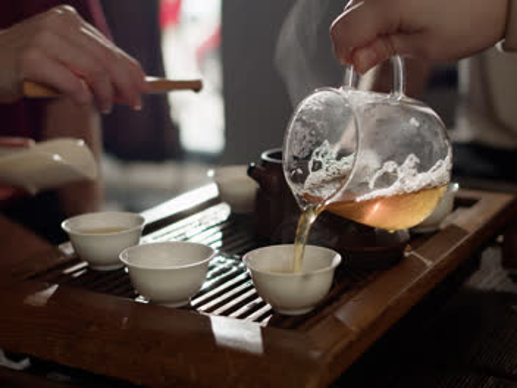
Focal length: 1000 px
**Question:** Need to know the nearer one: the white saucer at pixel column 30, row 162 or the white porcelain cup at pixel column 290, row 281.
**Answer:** Pretty sure it's the white porcelain cup.

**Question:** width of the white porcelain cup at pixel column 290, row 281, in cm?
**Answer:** It measures about 5.3 centimetres.

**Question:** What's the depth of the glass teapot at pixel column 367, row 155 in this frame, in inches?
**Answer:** 26.5 inches or so.

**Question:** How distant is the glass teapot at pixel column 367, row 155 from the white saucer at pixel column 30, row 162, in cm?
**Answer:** Estimated: 35.2 centimetres.

